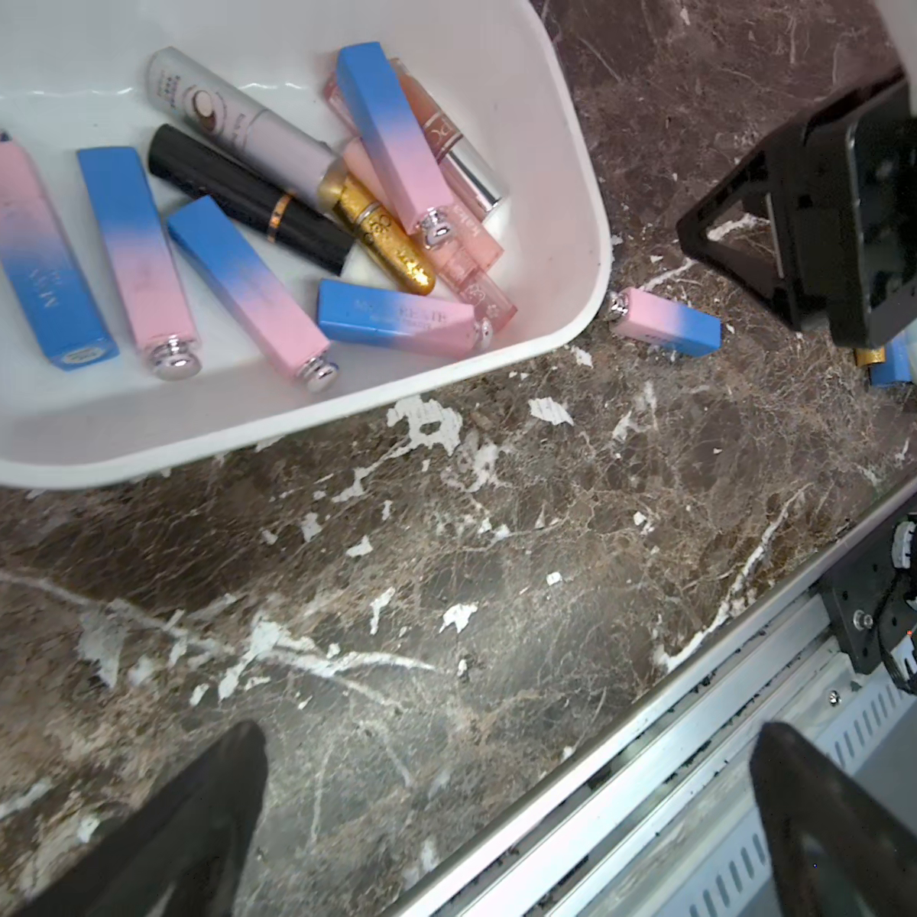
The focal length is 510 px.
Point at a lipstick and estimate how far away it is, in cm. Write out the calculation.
Position in the image: (228, 262)
Endpoints: (232, 314), (276, 278)
Size in pixels = √((276 − 232)² + (314 − 278)²) = 57 px
True size ≈ 2.2 cm
Distance = focal length × true size / size in pixels = 510 × 2.2 / 57 = 19.7 cm
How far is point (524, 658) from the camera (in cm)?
25.8
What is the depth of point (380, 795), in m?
0.22
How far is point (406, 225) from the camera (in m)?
0.23
